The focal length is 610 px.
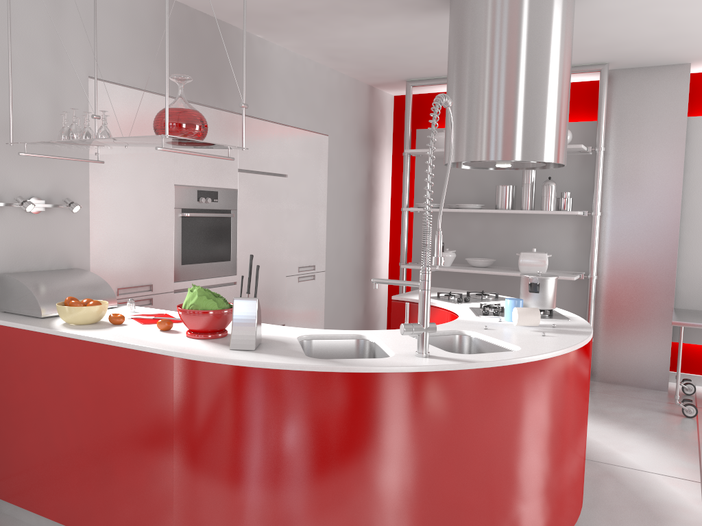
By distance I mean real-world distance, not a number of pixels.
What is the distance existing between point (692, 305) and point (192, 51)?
165 inches

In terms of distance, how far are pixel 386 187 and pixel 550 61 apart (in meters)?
3.37

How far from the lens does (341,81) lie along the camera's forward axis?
17.5 ft

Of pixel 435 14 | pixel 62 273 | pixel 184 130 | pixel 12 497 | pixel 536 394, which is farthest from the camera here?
pixel 435 14

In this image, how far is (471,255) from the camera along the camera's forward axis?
5697 millimetres

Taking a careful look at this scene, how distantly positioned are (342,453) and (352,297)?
3816mm

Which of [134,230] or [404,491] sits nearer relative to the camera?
[404,491]

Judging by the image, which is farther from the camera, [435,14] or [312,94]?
[312,94]

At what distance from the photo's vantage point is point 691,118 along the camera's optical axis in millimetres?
4779

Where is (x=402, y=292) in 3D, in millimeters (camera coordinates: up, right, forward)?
(-272, 484, 5684)

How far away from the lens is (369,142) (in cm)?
589

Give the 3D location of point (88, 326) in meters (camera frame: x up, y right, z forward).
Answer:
(-0.26, -1.08, 2.49)

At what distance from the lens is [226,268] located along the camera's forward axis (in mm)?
4148

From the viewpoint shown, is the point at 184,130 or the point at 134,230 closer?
the point at 184,130

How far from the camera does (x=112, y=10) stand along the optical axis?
10.5ft

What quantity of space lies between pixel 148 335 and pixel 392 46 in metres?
3.03

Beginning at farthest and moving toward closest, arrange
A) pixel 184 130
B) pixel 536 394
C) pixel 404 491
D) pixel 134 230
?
pixel 134 230
pixel 184 130
pixel 536 394
pixel 404 491

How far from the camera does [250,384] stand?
1.99m

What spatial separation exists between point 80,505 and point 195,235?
1864mm

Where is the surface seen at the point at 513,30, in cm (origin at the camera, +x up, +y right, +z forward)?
(113, 79, 295)

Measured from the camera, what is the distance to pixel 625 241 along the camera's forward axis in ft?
16.4

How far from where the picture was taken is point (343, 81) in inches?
211

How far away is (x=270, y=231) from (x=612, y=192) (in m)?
2.82
